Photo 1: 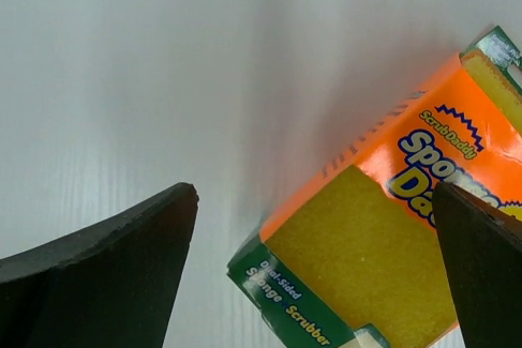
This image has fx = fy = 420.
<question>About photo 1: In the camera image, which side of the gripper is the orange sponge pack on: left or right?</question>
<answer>Right.</answer>
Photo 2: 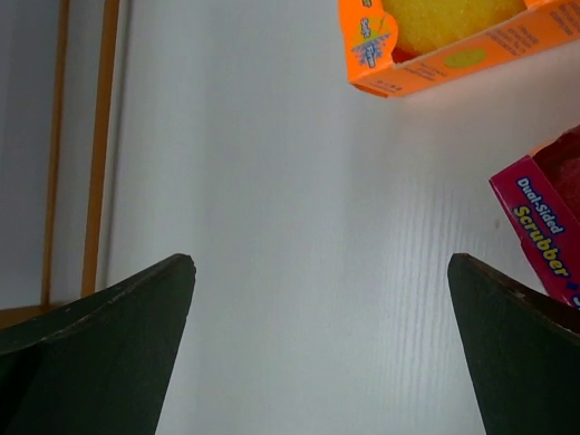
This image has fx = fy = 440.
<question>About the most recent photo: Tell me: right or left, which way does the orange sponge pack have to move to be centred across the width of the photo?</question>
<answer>Left.</answer>
